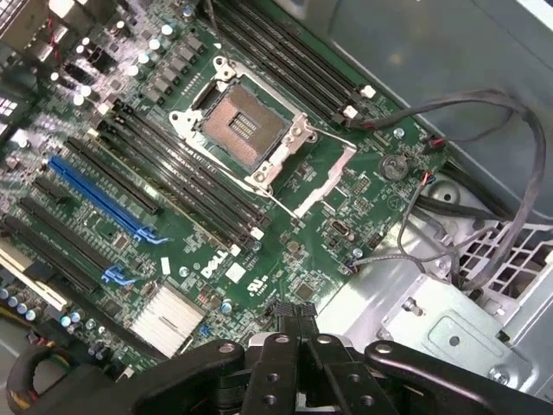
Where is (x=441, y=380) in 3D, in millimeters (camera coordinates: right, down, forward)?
(42, 43, 85)

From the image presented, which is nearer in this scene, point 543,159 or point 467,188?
point 543,159

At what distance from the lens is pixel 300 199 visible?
0.901 feet

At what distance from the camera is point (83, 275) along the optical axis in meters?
0.271

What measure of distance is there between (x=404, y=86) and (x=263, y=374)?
230 millimetres

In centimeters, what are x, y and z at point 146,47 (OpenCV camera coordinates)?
(-10.3, -13.1, 26.9)

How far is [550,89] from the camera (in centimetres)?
15.8

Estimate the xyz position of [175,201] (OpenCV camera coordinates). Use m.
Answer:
(-0.077, -0.008, 0.261)

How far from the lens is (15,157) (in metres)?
0.273

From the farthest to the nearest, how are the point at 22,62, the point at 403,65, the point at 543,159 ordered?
the point at 22,62
the point at 403,65
the point at 543,159

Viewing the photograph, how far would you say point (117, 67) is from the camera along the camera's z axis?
0.885 ft

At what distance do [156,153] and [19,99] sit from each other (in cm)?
11.0

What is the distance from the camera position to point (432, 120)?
259 millimetres

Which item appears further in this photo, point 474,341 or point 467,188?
point 467,188

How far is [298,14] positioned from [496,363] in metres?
0.275

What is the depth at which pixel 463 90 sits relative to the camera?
0.669 feet

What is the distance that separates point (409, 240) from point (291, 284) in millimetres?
109

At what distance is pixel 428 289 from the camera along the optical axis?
0.196m

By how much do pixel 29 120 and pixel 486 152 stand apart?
0.354 meters

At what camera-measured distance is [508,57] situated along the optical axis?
0.159m

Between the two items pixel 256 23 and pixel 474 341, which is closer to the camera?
pixel 474 341

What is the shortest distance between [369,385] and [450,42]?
0.585ft

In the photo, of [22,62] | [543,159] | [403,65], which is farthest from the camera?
[22,62]
